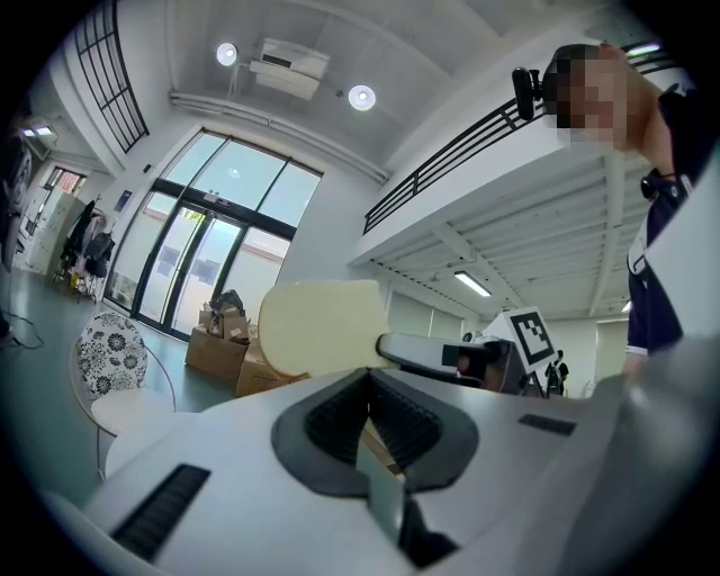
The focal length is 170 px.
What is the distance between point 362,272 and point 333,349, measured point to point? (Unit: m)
~3.448m
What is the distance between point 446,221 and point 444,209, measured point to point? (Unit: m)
~0.172m
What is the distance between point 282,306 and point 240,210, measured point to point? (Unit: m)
~3.866m
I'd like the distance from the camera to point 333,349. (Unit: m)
It's 0.163m away.
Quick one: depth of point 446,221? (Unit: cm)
Point 446,221 sits about 169.7cm away.
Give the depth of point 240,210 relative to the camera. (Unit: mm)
Depth: 2811mm.
